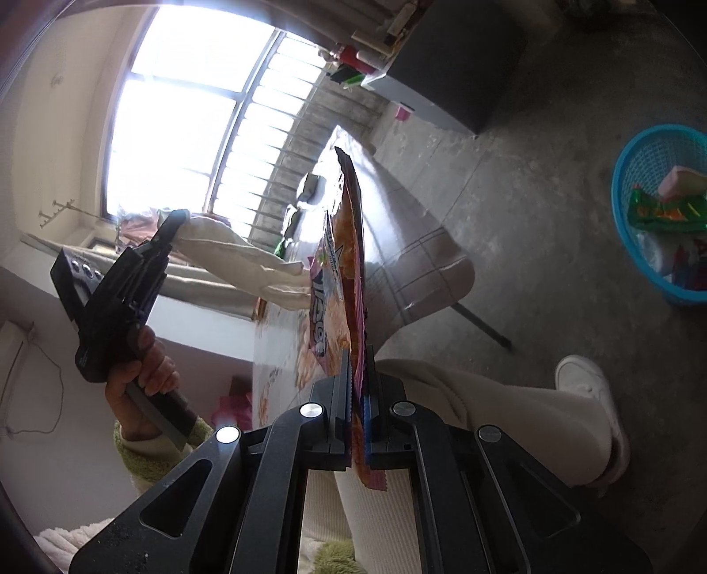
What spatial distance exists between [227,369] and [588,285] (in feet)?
5.006

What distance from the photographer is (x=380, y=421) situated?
0.077 m

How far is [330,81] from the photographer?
164.0 cm

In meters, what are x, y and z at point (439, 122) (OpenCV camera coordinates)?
(0.322, -0.689, 0.936)

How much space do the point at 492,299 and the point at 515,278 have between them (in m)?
0.085

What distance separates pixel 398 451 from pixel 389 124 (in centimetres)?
181.5

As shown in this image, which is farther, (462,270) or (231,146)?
(231,146)

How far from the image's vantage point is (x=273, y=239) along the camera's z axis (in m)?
2.480

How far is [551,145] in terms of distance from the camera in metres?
0.537

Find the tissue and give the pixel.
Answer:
(239, 261)

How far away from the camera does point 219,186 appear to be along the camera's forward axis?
2003 millimetres

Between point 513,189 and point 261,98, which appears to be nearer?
point 513,189

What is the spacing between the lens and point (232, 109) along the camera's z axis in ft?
5.358

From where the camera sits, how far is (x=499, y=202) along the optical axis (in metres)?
0.689

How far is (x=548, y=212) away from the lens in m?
0.543

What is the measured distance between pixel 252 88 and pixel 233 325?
1.746 meters

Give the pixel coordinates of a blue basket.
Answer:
(619,186)

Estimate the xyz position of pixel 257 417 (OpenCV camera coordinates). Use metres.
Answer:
(-0.237, 0.291, 0.544)
